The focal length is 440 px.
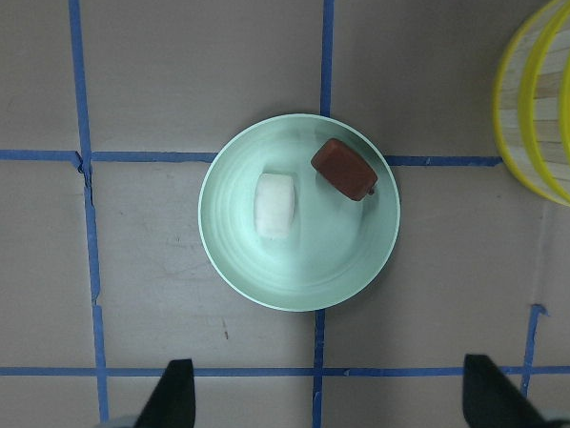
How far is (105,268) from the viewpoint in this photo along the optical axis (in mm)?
468

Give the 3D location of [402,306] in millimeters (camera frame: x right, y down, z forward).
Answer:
(129, 101, 483)

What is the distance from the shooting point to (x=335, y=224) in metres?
0.458

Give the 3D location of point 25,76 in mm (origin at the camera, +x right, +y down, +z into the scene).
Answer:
(-250, -132, 426)

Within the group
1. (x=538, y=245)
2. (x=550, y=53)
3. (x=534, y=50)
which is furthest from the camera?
(x=538, y=245)

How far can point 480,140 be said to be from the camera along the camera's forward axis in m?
0.447

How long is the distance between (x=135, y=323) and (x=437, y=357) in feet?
1.101

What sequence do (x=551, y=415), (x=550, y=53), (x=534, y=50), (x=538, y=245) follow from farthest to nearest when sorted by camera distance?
(x=551, y=415), (x=538, y=245), (x=534, y=50), (x=550, y=53)

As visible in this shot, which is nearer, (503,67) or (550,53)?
(550,53)

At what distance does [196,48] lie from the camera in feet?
1.392

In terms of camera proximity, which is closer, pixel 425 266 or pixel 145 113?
pixel 145 113

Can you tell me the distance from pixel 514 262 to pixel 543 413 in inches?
7.64

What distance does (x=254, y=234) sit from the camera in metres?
0.459

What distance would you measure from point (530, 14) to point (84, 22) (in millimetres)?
428

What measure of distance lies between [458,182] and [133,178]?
33.2cm

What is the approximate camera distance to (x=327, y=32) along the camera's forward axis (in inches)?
16.66

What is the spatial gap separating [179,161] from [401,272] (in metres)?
0.260

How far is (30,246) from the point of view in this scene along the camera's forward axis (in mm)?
461

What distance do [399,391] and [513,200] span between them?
0.807ft

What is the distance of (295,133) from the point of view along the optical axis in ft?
1.425

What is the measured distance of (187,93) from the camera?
1.421ft

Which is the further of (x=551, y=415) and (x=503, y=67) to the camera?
(x=551, y=415)

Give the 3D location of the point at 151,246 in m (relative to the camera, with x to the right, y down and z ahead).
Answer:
(-0.140, 0.034, 0.464)
